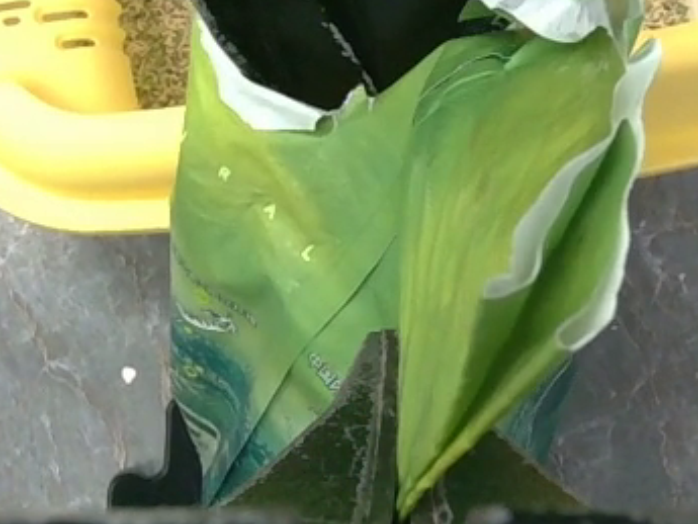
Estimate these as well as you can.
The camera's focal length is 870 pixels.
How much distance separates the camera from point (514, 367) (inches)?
4.2 in
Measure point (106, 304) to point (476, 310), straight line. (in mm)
327 mm
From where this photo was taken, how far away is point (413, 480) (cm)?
8.6 cm
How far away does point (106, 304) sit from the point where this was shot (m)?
0.409 m
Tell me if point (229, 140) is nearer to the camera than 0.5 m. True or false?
true
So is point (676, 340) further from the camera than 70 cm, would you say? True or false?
false
